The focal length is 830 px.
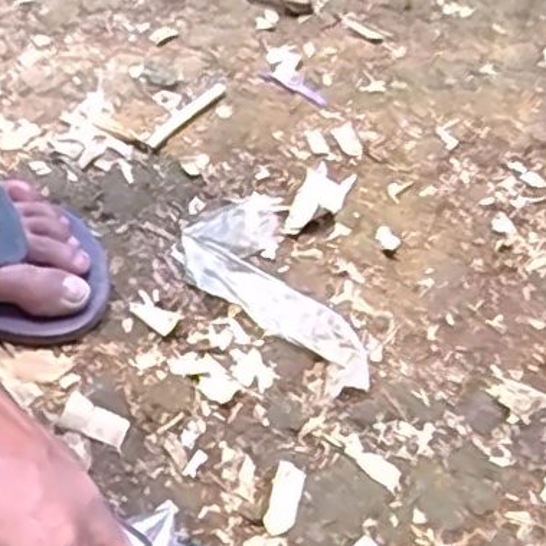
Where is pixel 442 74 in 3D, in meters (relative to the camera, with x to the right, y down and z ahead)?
(0.145, -0.171, 0.721)

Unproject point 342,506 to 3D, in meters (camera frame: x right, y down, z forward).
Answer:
(0.038, 0.132, 0.494)

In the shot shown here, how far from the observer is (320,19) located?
2.439ft

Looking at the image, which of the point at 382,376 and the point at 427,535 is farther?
the point at 382,376

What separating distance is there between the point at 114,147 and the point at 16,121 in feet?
0.278

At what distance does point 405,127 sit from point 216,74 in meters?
0.162

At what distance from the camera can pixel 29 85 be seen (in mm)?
662

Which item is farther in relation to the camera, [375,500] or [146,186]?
[146,186]

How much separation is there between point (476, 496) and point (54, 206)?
1.069ft

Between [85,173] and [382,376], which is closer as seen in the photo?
[382,376]

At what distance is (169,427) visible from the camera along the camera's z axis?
51.8cm

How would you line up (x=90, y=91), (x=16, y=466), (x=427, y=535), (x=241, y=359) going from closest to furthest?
(x=16, y=466) → (x=427, y=535) → (x=241, y=359) → (x=90, y=91)

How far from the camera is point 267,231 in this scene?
60.4 cm

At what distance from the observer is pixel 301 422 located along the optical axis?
52.4cm

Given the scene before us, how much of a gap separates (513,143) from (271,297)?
9.68 inches

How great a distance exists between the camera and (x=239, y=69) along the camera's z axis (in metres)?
0.700

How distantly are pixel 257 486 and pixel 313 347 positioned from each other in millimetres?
93

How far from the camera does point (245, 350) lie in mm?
547

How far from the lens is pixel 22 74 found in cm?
66.9

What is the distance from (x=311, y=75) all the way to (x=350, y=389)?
11.74 inches

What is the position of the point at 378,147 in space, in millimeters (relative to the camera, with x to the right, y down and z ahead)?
(82, -100, 664)

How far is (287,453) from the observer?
51.4cm

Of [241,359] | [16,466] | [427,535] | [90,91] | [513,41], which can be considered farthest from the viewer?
[513,41]
